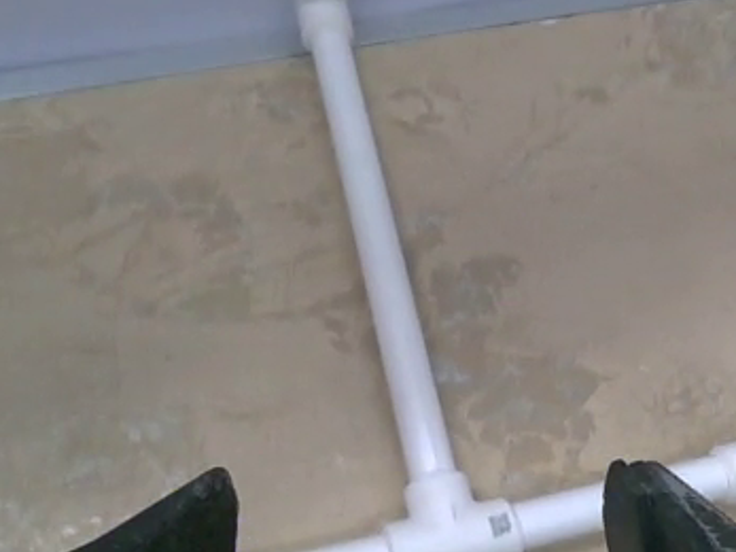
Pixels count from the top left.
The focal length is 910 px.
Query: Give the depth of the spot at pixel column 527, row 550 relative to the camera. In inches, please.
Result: 17.8 in
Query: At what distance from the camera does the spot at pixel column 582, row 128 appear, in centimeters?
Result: 60.7 cm
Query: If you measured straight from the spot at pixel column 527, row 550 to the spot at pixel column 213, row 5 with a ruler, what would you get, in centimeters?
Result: 39.3 cm
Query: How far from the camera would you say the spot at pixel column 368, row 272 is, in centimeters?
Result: 51.9 cm
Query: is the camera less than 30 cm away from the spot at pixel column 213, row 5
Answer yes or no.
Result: No
